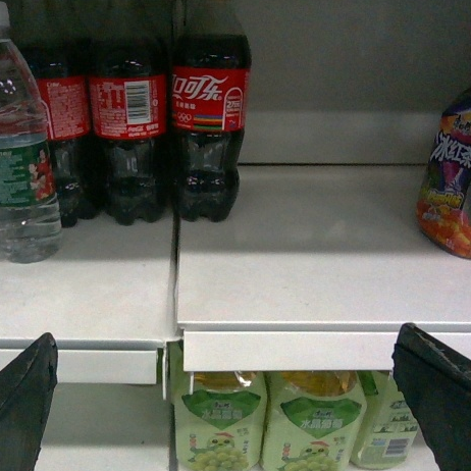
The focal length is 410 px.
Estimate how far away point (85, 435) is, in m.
0.519
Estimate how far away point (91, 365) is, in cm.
31.5
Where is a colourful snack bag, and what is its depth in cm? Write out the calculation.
Location: (463, 180)
Edge pixels: (459, 97), (459, 256)
Size in pixels = 256 - 97 = 159 px
Physical size ≈ 15.0 cm
Distance from the camera = focal length · physical size / size in pixels = 410 · 15.0 / 159 = 38.7 cm
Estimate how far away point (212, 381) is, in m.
0.394
